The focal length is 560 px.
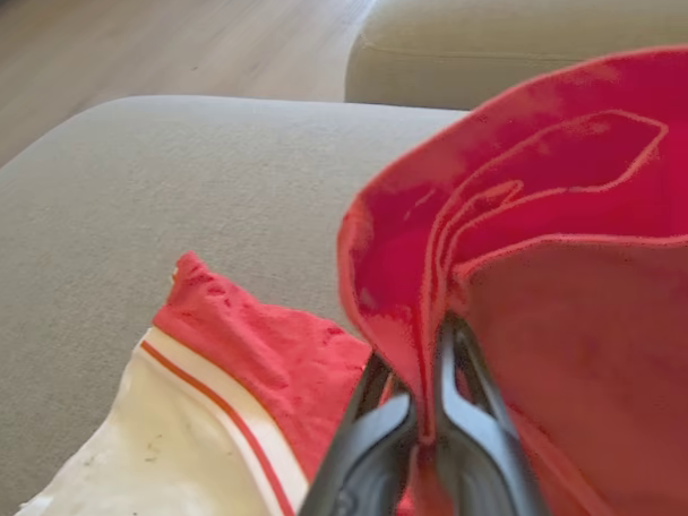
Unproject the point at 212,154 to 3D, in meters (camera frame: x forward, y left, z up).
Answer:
(0.442, 0.098, 0.078)

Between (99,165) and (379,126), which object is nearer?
(379,126)

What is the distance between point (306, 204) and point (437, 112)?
0.450ft

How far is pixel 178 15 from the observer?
1.666m

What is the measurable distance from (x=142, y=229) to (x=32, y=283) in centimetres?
7.8

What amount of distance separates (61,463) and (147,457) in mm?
63

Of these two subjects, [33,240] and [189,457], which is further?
[33,240]

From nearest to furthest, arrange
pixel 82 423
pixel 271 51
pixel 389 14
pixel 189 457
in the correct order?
pixel 189 457, pixel 82 423, pixel 389 14, pixel 271 51

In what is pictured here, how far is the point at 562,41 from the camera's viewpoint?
482mm

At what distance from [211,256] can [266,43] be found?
119.2 centimetres

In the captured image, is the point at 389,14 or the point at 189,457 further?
the point at 389,14

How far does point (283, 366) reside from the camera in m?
0.246

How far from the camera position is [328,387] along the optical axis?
0.750ft

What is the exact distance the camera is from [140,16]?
5.674ft

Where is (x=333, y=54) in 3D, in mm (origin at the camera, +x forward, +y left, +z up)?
(1295, 21, 457)

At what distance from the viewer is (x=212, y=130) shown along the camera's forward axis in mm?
474

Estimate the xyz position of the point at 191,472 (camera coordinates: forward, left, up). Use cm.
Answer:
(23.9, 6.3, -9.0)

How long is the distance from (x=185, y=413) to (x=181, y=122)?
0.313m

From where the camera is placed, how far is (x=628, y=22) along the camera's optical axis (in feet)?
1.509

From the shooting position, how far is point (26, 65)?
1.713 meters

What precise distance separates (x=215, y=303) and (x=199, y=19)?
153.1 centimetres

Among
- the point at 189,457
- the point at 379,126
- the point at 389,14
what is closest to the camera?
the point at 189,457

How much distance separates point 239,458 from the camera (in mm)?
227
